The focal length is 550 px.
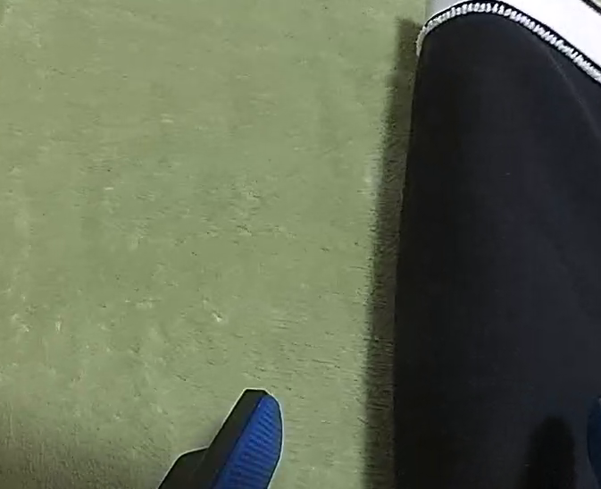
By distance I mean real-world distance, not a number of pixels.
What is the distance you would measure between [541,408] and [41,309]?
140mm

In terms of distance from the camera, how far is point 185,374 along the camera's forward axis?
0.485ft

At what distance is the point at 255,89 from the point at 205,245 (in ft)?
0.216

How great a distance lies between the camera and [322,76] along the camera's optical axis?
0.210m

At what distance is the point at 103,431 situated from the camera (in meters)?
0.135

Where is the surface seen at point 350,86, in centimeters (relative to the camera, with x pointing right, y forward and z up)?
(1.8, 21.0, 6.2)

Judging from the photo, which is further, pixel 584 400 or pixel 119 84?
pixel 119 84

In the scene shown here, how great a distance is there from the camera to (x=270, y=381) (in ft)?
0.501

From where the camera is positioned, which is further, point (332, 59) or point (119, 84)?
point (332, 59)

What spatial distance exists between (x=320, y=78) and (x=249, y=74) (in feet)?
0.092

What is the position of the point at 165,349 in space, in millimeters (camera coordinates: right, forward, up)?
(-39, 149, -29)

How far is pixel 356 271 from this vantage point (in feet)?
0.573

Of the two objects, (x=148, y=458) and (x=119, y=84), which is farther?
(x=119, y=84)

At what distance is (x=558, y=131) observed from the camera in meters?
0.162

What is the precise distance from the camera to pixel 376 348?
0.164 meters

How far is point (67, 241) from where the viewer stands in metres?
0.156

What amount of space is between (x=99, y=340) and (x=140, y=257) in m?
0.028

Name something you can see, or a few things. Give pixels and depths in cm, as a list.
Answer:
- green bed cover (41,83): 17.9 cm
